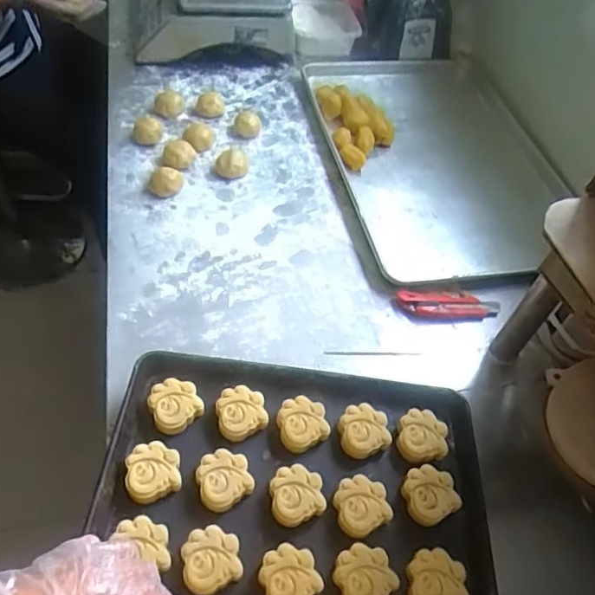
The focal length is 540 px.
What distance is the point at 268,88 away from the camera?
1110 millimetres

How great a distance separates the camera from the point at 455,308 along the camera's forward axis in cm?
79.4

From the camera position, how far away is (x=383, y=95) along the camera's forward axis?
3.644ft

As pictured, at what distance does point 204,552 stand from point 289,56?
1027 mm

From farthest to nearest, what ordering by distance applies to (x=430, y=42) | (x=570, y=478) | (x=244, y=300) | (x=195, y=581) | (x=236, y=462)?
1. (x=430, y=42)
2. (x=244, y=300)
3. (x=570, y=478)
4. (x=236, y=462)
5. (x=195, y=581)

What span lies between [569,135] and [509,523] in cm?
90.8

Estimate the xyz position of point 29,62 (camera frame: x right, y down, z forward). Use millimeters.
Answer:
(-632, -554, 1265)

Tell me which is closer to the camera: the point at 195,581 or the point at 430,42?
the point at 195,581

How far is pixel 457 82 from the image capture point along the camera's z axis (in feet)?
3.762

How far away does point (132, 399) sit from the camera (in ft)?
2.013

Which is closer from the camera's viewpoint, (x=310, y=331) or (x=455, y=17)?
(x=310, y=331)

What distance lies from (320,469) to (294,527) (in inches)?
2.71

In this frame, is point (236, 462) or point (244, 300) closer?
point (236, 462)

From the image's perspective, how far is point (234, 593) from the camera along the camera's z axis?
51.6 centimetres

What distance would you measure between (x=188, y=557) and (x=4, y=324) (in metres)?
1.599

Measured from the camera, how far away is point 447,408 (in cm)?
64.4

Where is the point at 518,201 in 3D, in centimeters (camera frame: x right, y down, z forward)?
(38.5, -16.8, 94.1)

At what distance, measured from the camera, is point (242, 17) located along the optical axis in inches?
43.23

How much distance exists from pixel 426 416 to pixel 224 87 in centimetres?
79.3

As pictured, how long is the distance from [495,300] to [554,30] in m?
0.682

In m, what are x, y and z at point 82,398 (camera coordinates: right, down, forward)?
(-0.807, 0.381, 1.996)

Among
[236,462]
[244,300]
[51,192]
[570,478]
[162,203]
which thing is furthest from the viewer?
[51,192]

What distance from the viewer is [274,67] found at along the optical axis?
1.164 meters
